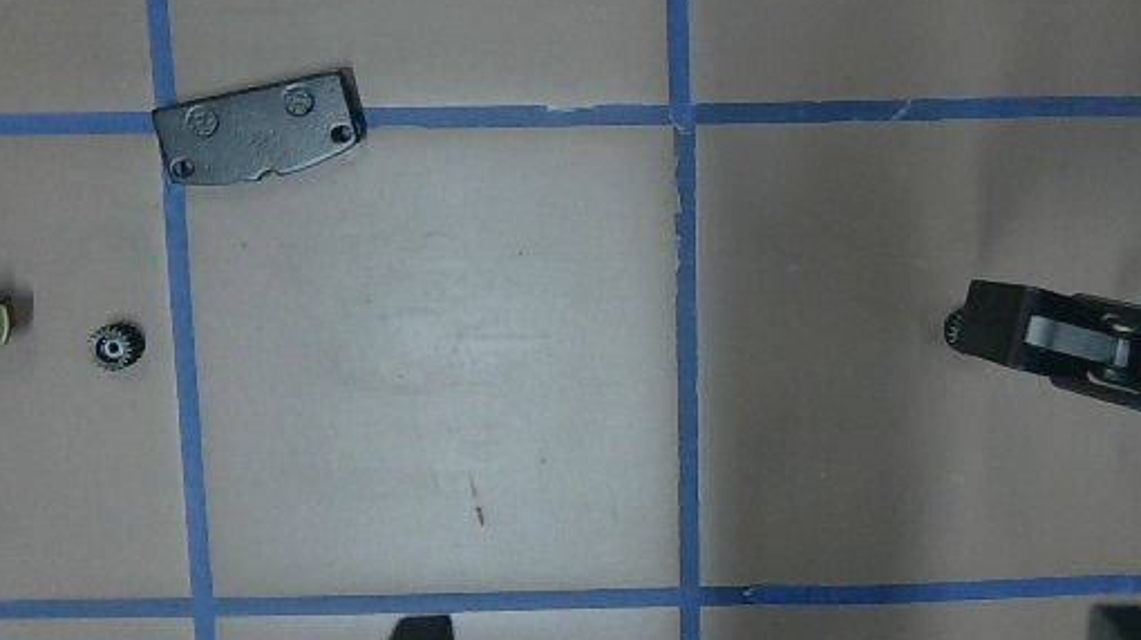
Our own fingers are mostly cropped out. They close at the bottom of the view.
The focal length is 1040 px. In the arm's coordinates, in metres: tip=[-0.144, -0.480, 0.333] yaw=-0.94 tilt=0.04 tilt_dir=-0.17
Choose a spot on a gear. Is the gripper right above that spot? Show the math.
Gear: at (119, 343)
Spot straight below the gripper: (696, 316)
Gap right in the picture ~ -0.273 m
Gap up in the picture ~ -0.006 m
Picture right, in the arm's axes = (cos(yaw), sin(yaw)) = (cos(-0.94), sin(-0.94)) = (0.590, -0.808)
Picture up, in the arm's axes = (-sin(yaw), cos(yaw)) = (0.808, 0.590)
Move = gap right * picture right + gap up * picture up = -0.273 * (0.590, -0.808) + (-0.006) * (0.808, 0.590) = (-0.166, 0.217) m
Target = tip + move = (-0.144, -0.480) + (-0.166, 0.217) = (-0.310, -0.263) m
Length of the move = sqrt((-0.166)**2 + 0.217**2) = 0.273 m
Lined up (within 0.02 m)? 0.273 >= 0.02, so no
